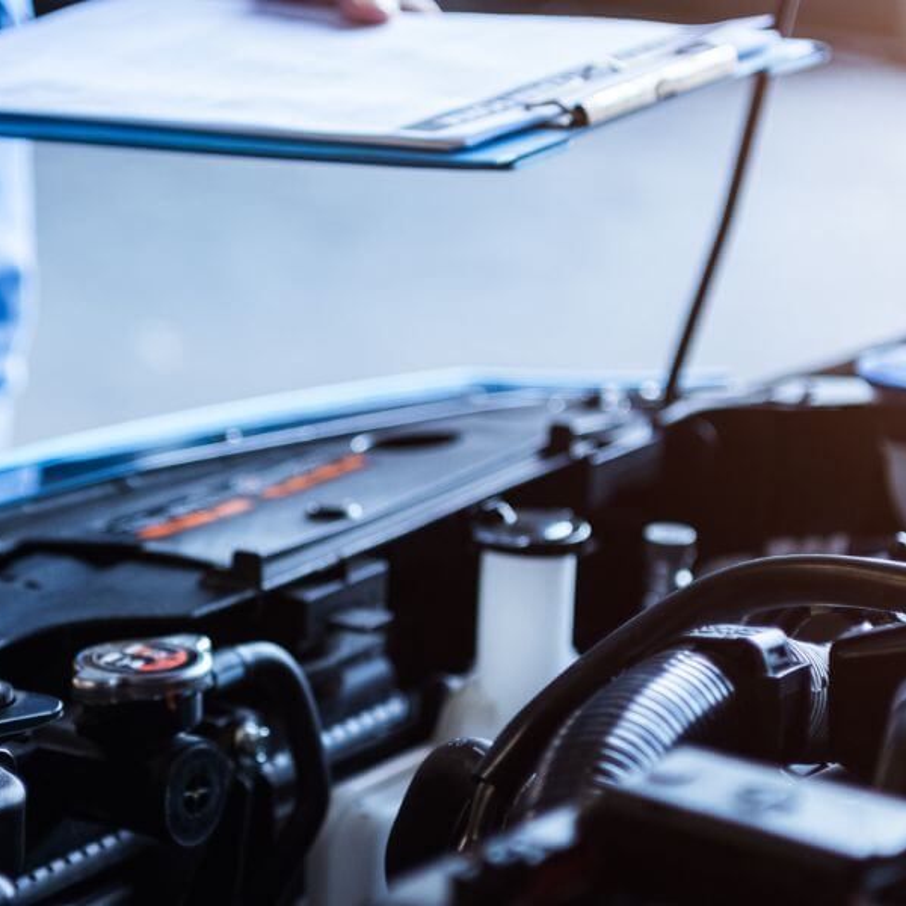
The clipboard clip and the rubber hose @ (x=896, y=597) differ in depth, and the closer of them is the rubber hose.
The depth of the coolant reservoir @ (x=518, y=616) is 1.3 meters.
